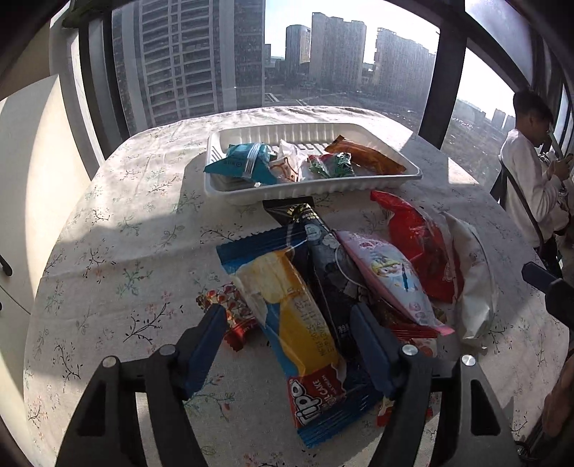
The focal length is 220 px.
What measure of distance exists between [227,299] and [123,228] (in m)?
0.163

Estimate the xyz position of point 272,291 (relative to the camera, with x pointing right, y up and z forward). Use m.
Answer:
(-0.007, -0.020, 0.100)

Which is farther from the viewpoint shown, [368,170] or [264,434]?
[368,170]

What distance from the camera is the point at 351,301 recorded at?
0.109 m

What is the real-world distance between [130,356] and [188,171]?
235 millimetres

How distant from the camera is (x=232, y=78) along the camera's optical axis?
45.3 cm

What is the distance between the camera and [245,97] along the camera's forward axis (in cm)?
50.7

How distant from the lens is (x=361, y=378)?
0.090 meters

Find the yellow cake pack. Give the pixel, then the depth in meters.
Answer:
(287, 305), 0.098 meters

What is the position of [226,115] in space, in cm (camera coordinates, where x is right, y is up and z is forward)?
(-14.3, 31.2, 43.6)

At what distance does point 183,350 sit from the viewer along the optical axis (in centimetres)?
7.1

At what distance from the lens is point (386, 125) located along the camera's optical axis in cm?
44.7

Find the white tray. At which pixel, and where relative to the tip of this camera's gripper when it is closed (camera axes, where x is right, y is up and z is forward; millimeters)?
(305,187), offset (18, 92, 70)

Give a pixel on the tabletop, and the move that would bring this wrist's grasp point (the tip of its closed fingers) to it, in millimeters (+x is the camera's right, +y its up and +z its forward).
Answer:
(118, 252), offset (-165, 32, 40)

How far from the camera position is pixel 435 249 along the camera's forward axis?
13.7cm

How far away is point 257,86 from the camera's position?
489 mm

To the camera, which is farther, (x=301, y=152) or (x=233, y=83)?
(x=233, y=83)

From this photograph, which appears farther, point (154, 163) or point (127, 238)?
point (154, 163)

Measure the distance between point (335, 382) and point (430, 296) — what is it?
0.368 ft

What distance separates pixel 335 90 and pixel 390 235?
58.6 cm
